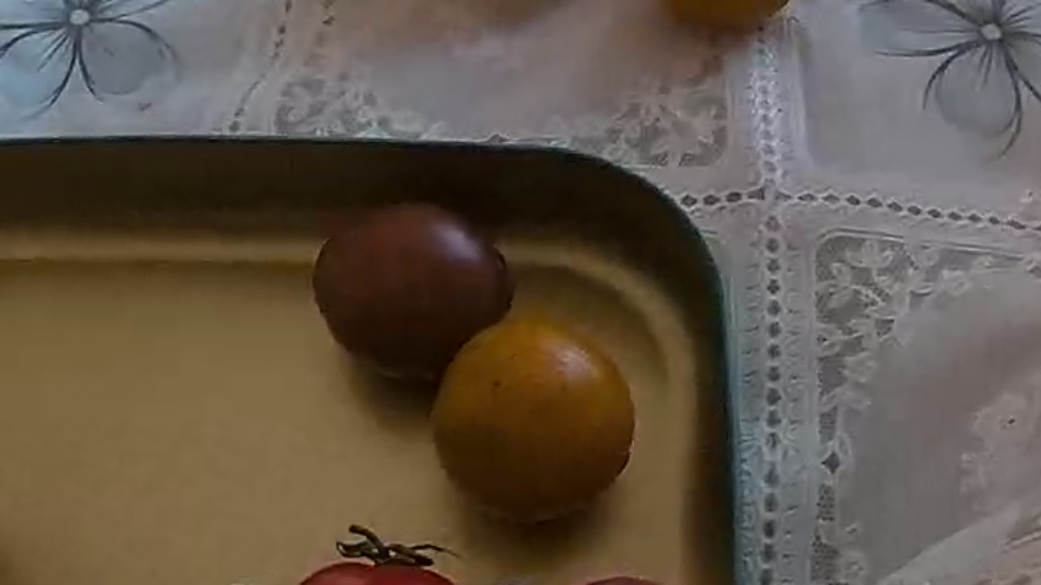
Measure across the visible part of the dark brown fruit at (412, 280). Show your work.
Real size ≈ 3.7 cm
Opposite edges: (344, 350), (470, 222)
Size in the image = √((470 - 344)² + (350 - 222)²) = 180 px
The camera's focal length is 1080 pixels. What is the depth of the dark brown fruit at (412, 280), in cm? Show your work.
Depth = focal length × real size / size in the image = 1080 × 3.7 / 180 = 22.2 cm
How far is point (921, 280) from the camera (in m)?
0.220
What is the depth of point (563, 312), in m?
0.233
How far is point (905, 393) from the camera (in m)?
0.210
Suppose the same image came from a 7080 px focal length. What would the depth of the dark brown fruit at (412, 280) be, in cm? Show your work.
Depth = focal length × real size / size in the image = 7080 × 3.7 / 180 = 145.5 cm
